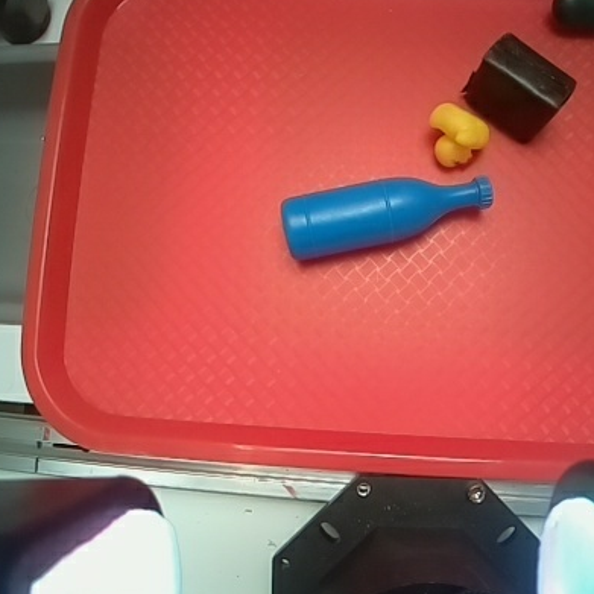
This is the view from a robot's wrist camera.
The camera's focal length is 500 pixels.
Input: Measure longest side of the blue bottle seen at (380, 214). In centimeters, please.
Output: Roughly 12.6 centimeters.
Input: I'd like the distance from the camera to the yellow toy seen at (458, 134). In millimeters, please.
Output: Approximately 300 millimeters.
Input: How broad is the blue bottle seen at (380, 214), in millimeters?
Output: 37 millimeters, roughly.
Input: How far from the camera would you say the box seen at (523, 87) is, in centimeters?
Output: Approximately 28.3 centimeters.
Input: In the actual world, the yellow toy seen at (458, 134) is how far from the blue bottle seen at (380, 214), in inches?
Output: About 2.8 inches.
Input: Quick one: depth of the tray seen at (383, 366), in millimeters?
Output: Its depth is about 306 millimeters.
